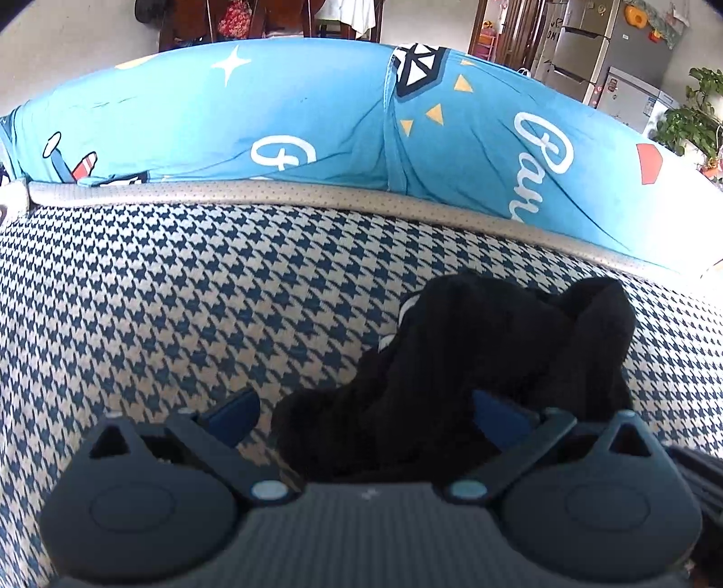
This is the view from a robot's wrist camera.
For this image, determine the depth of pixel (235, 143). About 0.334 meters from the camera.
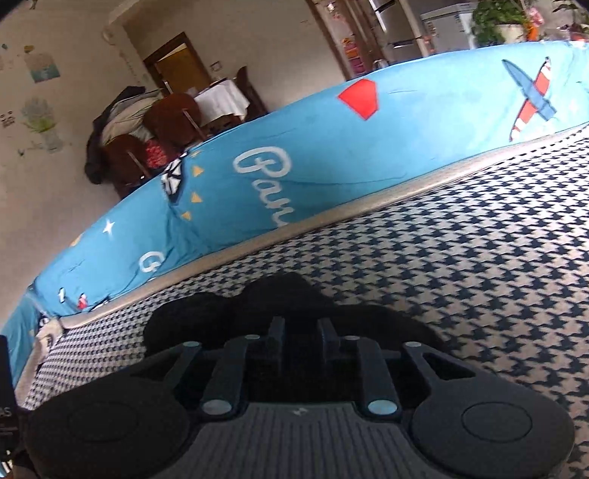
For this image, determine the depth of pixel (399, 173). About 0.388 meters from the camera.
